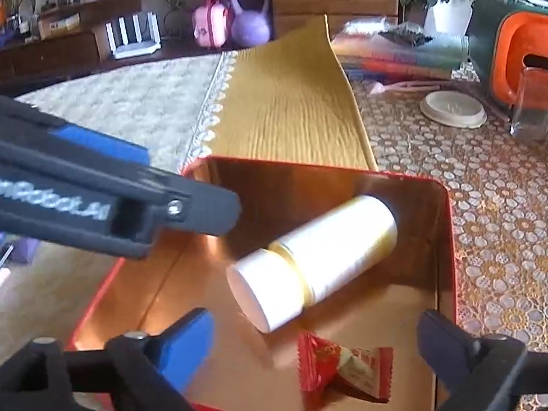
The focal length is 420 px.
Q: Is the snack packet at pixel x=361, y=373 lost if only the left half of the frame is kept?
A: yes
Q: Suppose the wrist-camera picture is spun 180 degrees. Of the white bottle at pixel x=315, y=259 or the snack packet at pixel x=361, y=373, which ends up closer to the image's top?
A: the snack packet
